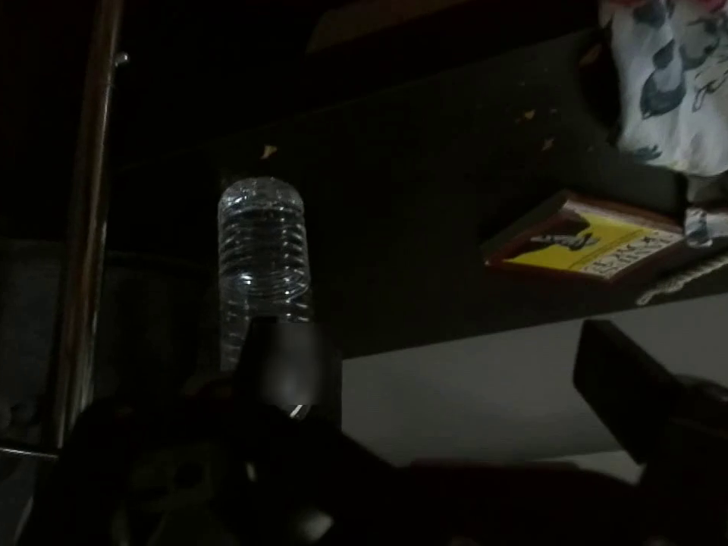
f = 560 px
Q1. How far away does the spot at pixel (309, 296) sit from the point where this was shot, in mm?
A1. 397

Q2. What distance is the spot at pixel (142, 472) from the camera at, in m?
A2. 0.092

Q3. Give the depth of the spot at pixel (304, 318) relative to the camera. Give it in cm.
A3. 38.5

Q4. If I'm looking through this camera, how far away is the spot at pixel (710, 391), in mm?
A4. 122

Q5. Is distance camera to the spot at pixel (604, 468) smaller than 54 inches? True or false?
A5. true

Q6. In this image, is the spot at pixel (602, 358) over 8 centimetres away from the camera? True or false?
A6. true

